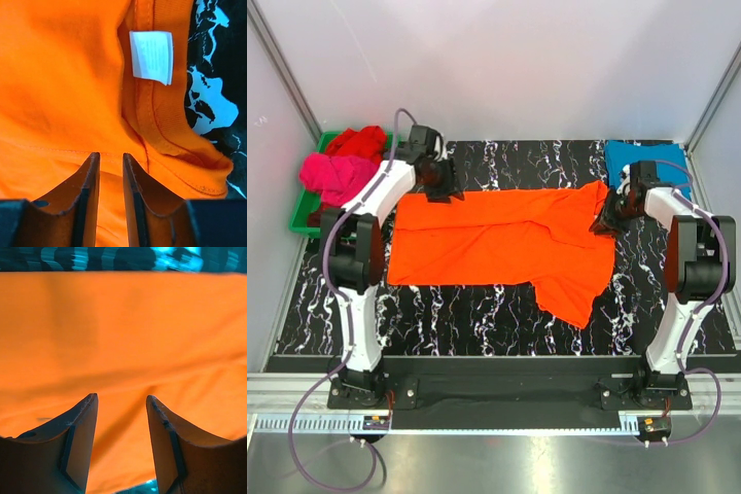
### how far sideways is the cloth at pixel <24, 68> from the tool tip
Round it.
6 cm to the left

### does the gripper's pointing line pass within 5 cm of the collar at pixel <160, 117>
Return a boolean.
true

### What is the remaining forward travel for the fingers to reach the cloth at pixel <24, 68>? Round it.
6 cm

